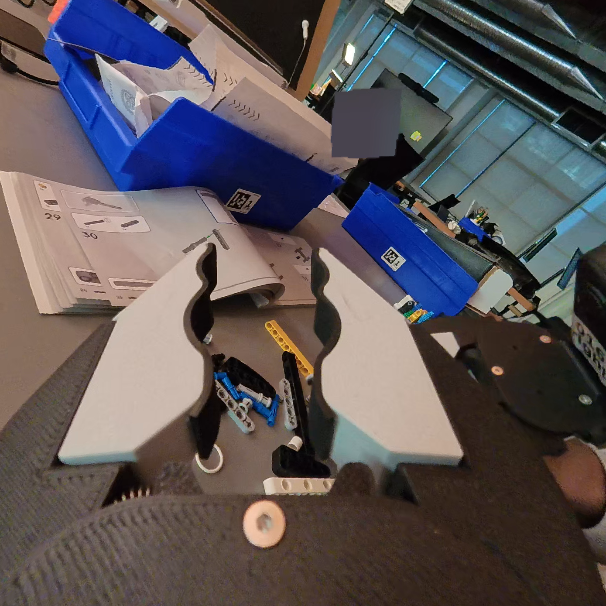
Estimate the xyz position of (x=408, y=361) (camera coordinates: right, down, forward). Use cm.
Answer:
(2.4, 1.3, 8.6)

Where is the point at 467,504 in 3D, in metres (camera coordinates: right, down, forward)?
(0.026, 0.032, 0.061)

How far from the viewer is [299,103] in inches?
13.32

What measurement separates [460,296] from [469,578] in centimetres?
64.9

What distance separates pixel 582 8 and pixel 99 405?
5670 millimetres

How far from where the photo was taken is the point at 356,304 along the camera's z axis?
103mm

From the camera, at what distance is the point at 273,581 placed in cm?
4.7

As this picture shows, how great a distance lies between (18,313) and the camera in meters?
0.163

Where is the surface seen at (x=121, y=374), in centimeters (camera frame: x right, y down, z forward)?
(-4.0, 1.6, 7.5)

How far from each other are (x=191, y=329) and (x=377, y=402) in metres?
0.049

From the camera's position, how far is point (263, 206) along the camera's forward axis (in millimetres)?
417

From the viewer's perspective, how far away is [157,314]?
0.304ft

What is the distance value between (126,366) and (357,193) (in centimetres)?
283.2

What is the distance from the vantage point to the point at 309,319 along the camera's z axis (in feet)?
1.201

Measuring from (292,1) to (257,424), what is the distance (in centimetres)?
54.5

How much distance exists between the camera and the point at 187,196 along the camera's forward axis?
0.307 m

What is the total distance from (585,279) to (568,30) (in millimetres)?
5400

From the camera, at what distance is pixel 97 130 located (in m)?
0.274
